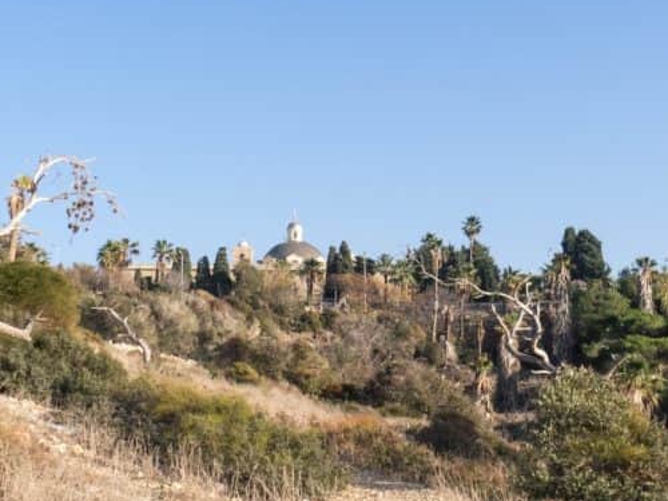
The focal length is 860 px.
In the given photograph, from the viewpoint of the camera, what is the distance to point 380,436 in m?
18.4

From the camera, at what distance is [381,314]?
48.8 metres

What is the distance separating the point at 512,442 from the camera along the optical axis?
73.6 ft

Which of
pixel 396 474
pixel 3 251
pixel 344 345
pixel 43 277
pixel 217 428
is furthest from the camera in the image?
pixel 344 345

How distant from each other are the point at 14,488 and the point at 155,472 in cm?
402

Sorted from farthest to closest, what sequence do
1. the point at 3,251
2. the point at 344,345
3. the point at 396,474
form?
the point at 344,345, the point at 3,251, the point at 396,474

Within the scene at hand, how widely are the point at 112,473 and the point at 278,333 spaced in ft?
96.9

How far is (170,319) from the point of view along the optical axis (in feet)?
115

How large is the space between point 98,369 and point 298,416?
5063mm

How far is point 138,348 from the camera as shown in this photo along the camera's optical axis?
88.6ft

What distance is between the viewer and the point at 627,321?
41.8 meters

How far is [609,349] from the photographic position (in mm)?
40274

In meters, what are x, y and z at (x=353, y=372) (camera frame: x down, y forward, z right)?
(4.74, 33.53, 0.73)

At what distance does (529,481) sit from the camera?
43.3 feet

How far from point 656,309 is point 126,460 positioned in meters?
40.8

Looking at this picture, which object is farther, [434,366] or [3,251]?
[434,366]

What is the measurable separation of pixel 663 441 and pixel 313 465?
5.84 metres

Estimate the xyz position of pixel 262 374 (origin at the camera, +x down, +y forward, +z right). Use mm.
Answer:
(4494, 30954, -2593)

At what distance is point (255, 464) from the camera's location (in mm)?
12826

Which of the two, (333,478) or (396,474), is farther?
(396,474)

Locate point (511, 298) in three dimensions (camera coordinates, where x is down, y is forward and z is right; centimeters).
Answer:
(133, 2384, 482)

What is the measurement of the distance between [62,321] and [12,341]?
14.1ft

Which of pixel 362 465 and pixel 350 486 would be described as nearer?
pixel 350 486
